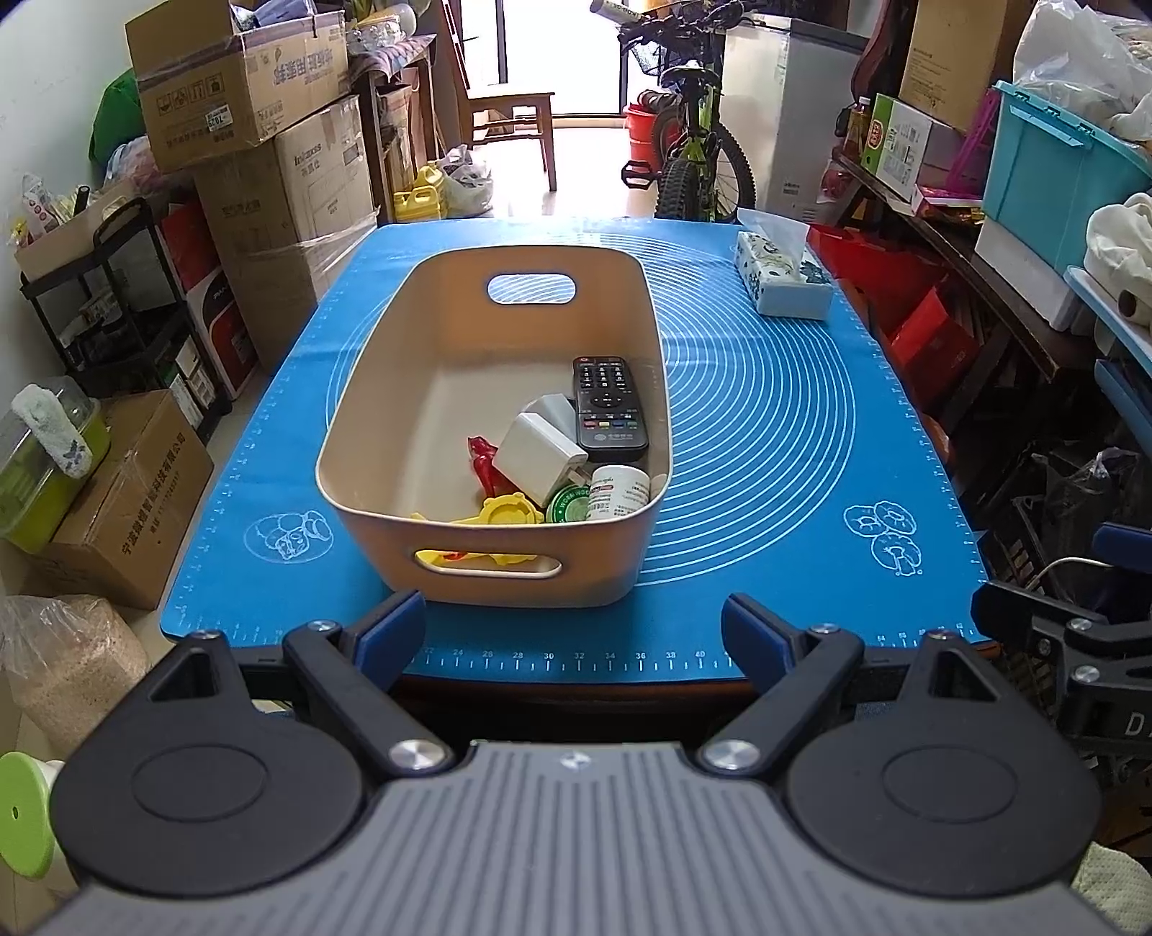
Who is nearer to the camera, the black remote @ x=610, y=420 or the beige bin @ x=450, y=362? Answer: black remote
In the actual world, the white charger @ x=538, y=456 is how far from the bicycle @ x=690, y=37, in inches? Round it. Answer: 60
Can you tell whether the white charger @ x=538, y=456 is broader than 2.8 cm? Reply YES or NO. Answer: YES
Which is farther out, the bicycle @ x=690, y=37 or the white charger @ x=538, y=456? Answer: bicycle
